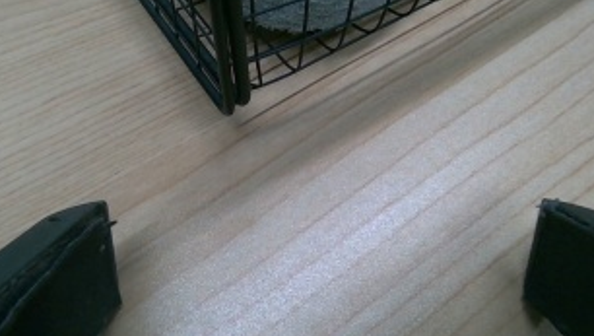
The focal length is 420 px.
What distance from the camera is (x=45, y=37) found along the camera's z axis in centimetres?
13.2

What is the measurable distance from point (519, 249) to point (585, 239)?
1.21 inches

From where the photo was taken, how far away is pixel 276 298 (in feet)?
0.312

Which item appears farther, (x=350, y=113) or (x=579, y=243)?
(x=350, y=113)

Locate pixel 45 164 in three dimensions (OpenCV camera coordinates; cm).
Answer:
(-6.8, -0.1, 11.0)

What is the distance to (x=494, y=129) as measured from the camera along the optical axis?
121 millimetres

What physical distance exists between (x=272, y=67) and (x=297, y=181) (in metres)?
0.039

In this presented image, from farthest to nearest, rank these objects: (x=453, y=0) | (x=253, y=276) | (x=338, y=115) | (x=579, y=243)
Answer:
(x=453, y=0) → (x=338, y=115) → (x=253, y=276) → (x=579, y=243)

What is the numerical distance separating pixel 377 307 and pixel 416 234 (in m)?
0.021

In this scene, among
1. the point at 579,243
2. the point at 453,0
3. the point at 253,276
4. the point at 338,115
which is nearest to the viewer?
the point at 579,243

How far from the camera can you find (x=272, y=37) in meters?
0.134

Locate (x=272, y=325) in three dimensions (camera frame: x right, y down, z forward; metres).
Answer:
(-0.006, 0.035, 0.092)

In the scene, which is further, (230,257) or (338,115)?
(338,115)

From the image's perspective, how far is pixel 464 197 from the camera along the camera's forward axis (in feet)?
0.359

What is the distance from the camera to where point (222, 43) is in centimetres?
8.9

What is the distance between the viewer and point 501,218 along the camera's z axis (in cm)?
10.7

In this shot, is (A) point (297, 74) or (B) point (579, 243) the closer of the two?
(B) point (579, 243)

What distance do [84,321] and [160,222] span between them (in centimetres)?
3.5

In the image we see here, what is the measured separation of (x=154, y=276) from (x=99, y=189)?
1.14 inches

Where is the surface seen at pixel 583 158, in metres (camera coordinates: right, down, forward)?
(0.077, -0.002, 0.117)

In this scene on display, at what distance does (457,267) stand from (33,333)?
0.087 meters

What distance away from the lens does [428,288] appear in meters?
0.098

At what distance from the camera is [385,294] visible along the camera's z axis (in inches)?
3.80
